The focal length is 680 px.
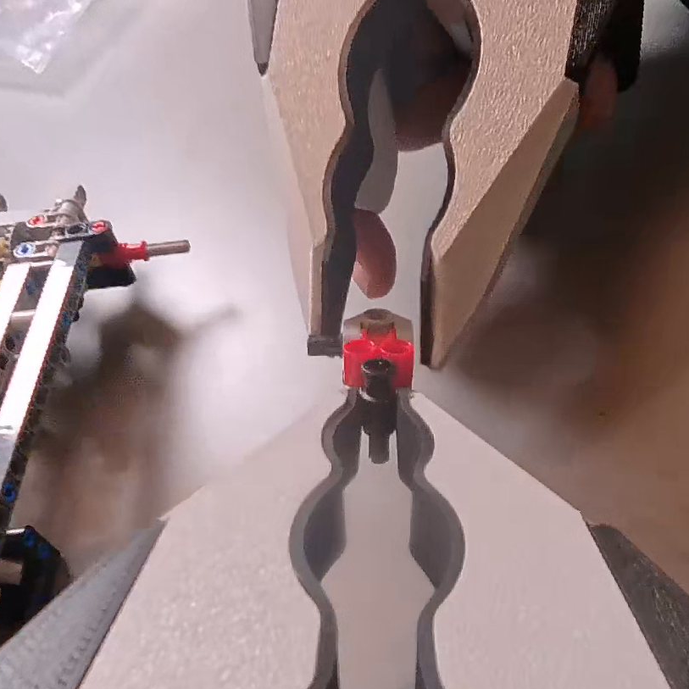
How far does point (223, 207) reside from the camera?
29.6 cm

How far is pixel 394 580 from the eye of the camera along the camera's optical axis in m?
0.17

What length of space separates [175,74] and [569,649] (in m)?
0.36

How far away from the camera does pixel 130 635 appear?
75 millimetres

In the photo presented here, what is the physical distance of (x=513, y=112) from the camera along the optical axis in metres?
0.15

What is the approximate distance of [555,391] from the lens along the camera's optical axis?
189 millimetres

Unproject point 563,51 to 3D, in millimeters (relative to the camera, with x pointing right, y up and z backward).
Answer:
(45, 57, -148)

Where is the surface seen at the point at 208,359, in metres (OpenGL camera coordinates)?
(-0.047, -0.008, -0.244)

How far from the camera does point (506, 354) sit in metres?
0.20

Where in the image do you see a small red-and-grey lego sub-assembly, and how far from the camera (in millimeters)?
(378, 352), 147 millimeters

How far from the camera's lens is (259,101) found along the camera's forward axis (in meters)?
0.33

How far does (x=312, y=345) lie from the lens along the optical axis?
16.4 cm
